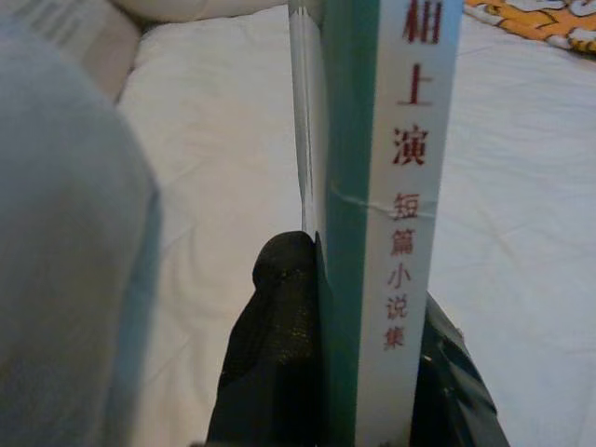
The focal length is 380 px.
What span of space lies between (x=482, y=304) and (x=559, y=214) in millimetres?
143

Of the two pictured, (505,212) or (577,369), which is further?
(505,212)

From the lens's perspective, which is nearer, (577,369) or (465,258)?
(577,369)

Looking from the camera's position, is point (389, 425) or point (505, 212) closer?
point (389, 425)

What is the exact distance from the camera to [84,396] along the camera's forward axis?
233 millimetres

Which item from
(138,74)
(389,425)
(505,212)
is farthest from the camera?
(138,74)

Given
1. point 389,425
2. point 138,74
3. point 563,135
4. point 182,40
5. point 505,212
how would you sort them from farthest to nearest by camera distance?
point 182,40 > point 138,74 > point 563,135 > point 505,212 > point 389,425

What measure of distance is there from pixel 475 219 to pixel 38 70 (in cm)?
38.9

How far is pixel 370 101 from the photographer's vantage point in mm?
48

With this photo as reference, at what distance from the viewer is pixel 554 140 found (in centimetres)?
44.4

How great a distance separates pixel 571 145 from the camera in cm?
43.4

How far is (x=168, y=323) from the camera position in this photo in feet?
0.96

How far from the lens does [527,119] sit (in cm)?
47.9

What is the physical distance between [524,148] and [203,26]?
75.1 centimetres

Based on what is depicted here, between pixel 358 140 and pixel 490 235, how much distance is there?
1.095 feet

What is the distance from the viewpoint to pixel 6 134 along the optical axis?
0.741 feet

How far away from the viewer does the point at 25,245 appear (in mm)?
205

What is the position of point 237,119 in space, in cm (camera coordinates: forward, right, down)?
(54.0, -9.1, -14.9)

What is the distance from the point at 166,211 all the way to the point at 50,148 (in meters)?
0.15

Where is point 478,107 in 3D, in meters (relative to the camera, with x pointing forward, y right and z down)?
(0.512, 0.241, -0.159)

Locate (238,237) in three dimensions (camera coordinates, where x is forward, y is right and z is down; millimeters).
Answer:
(360, -60, 13)

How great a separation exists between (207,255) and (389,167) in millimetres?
314

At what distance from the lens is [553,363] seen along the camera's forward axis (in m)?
0.26
